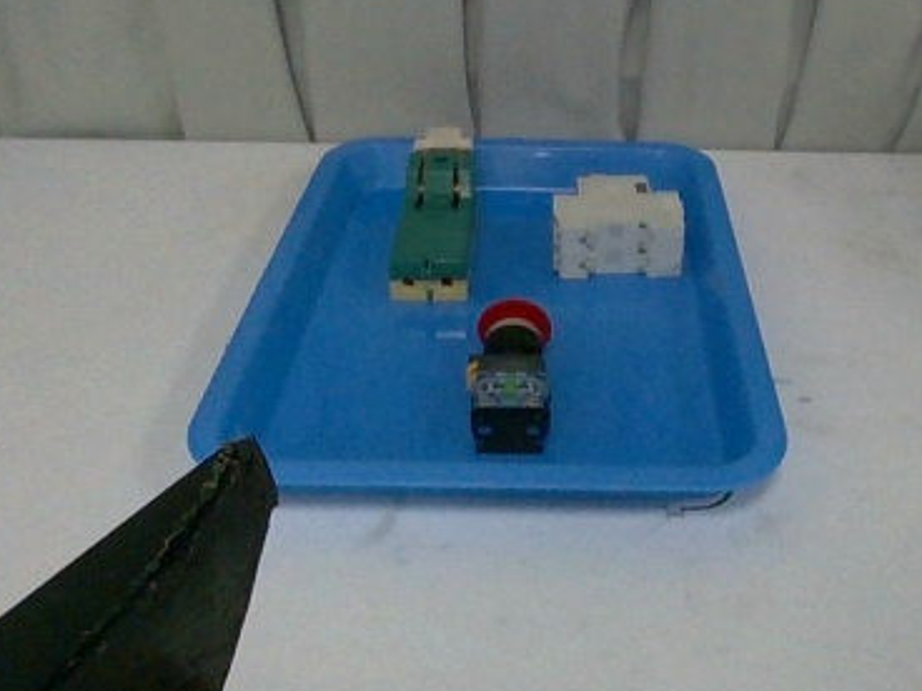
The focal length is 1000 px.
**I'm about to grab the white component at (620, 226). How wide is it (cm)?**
7.4 centimeters

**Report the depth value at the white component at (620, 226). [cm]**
58.0 centimeters

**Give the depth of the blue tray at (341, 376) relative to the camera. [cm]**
51.4 centimeters

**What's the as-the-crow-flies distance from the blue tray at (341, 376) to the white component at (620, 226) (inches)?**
7.0 inches

